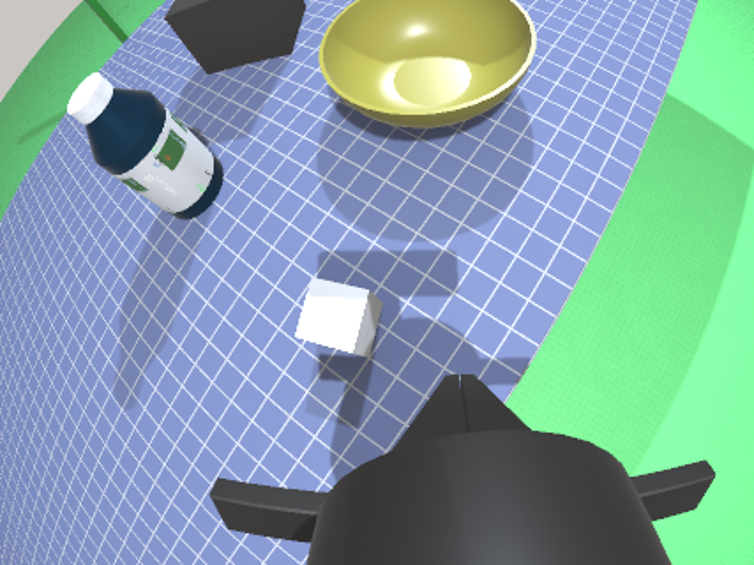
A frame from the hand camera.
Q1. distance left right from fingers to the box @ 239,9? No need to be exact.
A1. Roughly 16 centimeters to the left for the box @ 239,9.

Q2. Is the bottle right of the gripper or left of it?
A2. I'm going with left.

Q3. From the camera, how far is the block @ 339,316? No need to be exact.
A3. Close to 21 centimeters.

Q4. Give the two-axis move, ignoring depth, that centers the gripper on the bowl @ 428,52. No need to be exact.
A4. Adjust 1 centimeter to the left and 14 centimeters up.

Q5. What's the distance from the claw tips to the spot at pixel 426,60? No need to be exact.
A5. approx 26 centimeters

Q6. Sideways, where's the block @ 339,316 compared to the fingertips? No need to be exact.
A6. 5 centimeters to the left.

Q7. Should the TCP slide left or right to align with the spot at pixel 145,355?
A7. Left for the spot at pixel 145,355.

